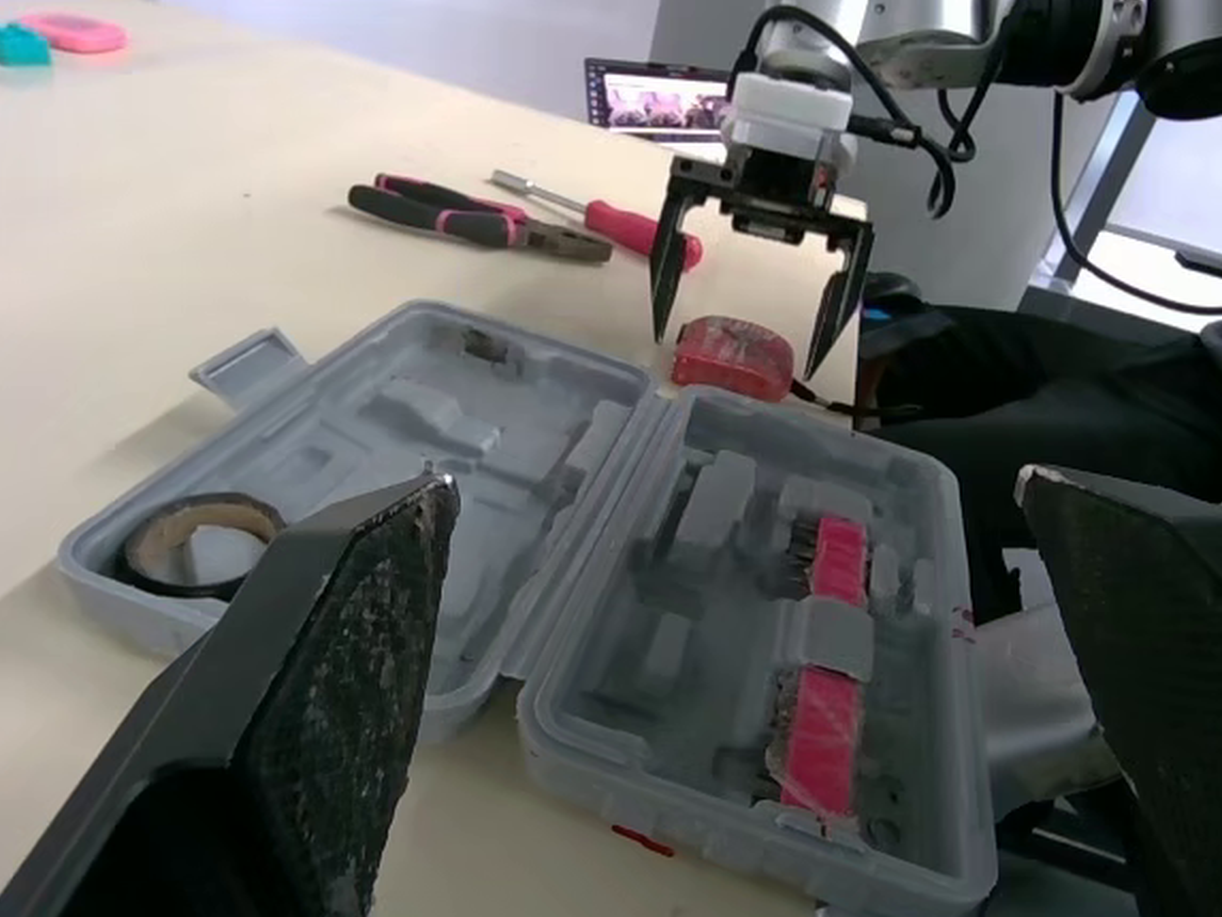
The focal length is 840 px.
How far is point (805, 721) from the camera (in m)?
0.222
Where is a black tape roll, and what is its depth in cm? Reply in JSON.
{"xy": [171, 527], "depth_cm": 22.3}
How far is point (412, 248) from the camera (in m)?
0.448
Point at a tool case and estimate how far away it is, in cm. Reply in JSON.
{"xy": [621, 574], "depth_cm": 25.5}
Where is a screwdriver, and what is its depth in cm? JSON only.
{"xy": [630, 229], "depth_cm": 51.5}
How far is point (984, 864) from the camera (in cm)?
19.8
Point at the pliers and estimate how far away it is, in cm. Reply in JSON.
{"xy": [402, 201], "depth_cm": 46.8}
